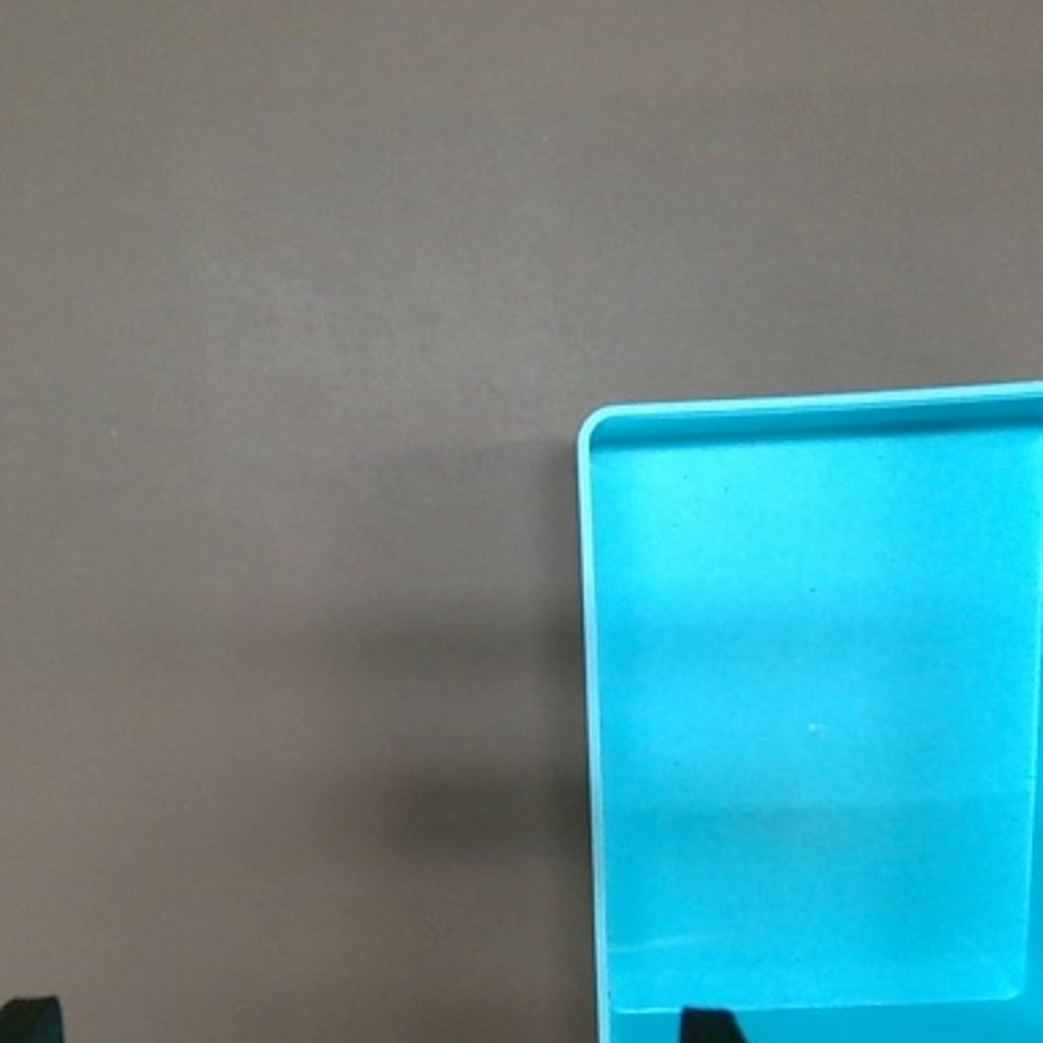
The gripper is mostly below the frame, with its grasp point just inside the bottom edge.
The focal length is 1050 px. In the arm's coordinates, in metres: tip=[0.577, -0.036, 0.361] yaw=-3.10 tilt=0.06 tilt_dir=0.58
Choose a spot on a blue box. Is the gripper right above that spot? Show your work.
Blue box: at (895, 620)
Where the gripper would land: (457, 666)
Offset right in the image ≈ 0.215 m
Offset up in the image ≈ 0.021 m
Image right, in the arm's axes = (cos(yaw), sin(yaw)) = (cos(-3.10), sin(-3.10)) = (-0.999, -0.042)
Image up, in the arm's axes = (-sin(yaw), cos(yaw)) = (0.042, -0.999)
Move = offset right · image right + offset up · image up = 0.215 · (-0.999, -0.042) + 0.021 · (0.042, -0.999) = (-0.214, -0.030) m
Target = tip + move = (0.577, -0.036) + (-0.214, -0.030) = (0.363, -0.066) m
Distance to move = √((-0.214)² + (-0.030)²) = 0.216 m
Lined up (within 0.02 m)? 0.216 ≥ 0.02, so no
